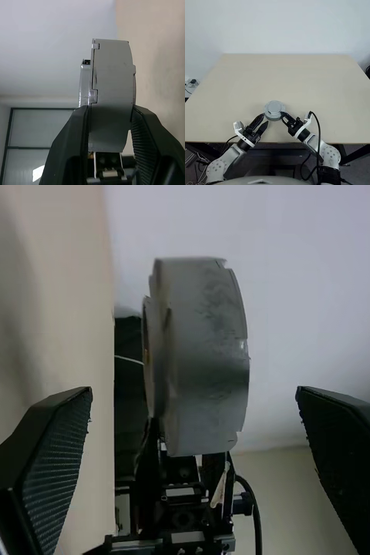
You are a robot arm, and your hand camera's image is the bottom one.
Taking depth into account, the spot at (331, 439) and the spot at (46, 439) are 7.1 cm apart.
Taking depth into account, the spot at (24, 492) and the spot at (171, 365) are 5.5 cm apart.
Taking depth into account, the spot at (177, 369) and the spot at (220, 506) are 12.9 cm apart.
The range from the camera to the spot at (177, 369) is 9.5 cm.
